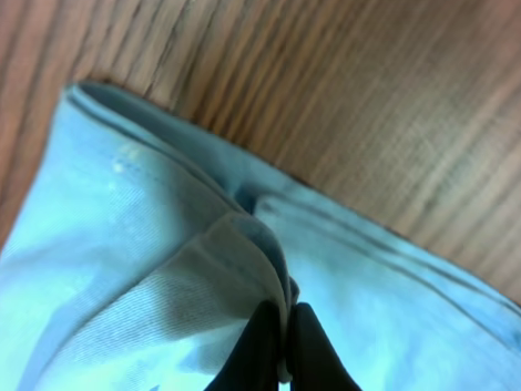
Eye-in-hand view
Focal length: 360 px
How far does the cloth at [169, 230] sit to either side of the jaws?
left: 1.5 inches
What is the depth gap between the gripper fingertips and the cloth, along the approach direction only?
1.3 inches
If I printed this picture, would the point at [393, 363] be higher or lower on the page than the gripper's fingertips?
lower
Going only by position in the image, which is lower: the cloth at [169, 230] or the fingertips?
the fingertips
